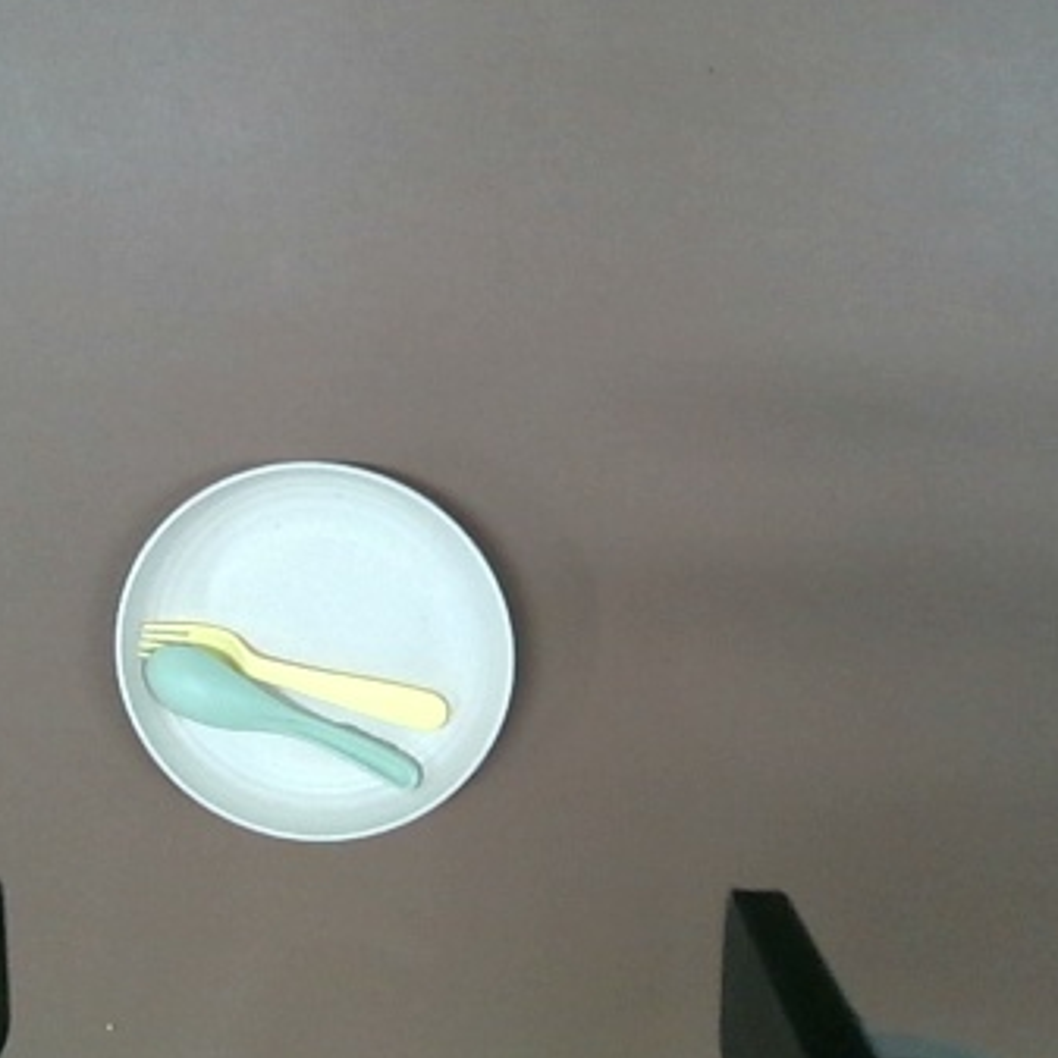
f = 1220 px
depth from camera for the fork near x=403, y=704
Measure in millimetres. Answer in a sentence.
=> Looking through the camera, the fork near x=403, y=704 is about 631 millimetres away.
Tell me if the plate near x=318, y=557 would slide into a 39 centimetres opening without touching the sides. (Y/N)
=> Y.
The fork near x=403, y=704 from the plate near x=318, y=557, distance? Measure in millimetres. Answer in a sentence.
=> The direct distance between the fork near x=403, y=704 and the plate near x=318, y=557 works out to 89 millimetres.
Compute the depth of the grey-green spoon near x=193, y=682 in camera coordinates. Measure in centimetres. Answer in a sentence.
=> The camera sees the grey-green spoon near x=193, y=682 at a depth of 61.5 centimetres.
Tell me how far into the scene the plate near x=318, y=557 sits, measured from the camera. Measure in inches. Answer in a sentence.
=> In camera coordinates, the plate near x=318, y=557 has a depth of 24.4 inches.
